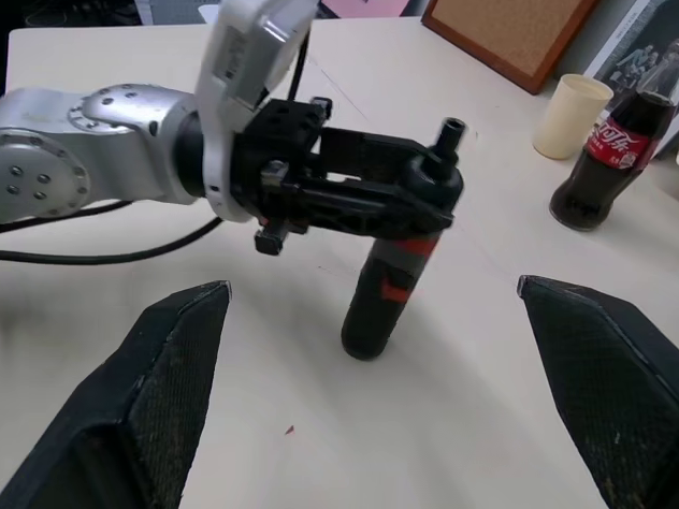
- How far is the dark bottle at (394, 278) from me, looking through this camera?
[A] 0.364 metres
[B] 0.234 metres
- B
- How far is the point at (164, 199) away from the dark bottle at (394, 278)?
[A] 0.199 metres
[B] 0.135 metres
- B
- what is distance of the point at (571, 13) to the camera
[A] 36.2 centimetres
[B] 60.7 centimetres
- B
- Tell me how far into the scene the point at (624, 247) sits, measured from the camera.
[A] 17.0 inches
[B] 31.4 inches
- A
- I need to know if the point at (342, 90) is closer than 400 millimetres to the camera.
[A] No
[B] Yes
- A
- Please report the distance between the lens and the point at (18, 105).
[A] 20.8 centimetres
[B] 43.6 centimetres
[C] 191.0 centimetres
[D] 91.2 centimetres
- A
